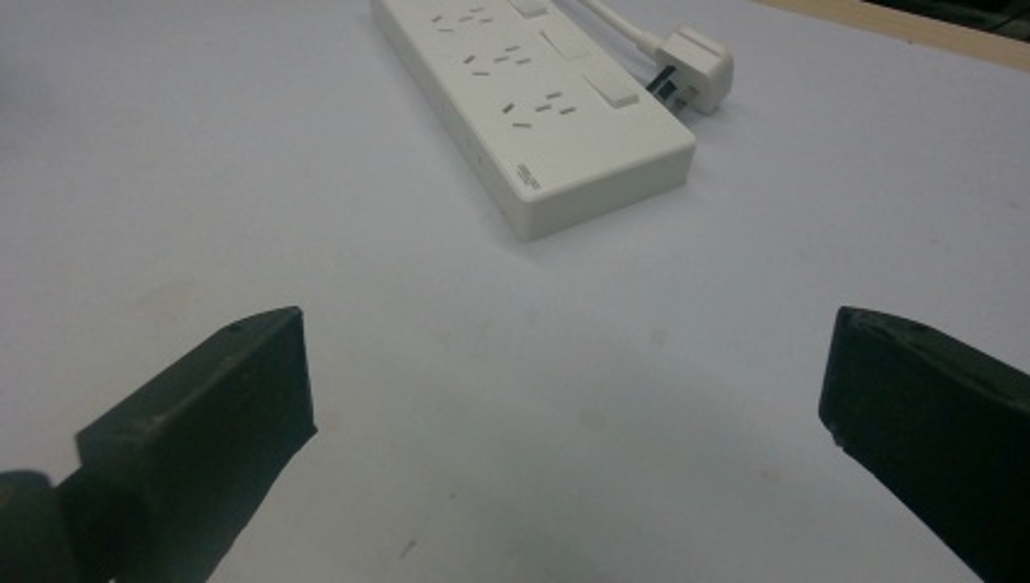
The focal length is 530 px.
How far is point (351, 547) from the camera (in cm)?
15.5
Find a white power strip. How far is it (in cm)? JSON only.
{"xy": [574, 146], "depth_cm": 22.3}
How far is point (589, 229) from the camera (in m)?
0.23
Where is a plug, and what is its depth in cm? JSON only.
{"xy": [691, 83], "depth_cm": 25.9}
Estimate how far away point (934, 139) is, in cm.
26.8
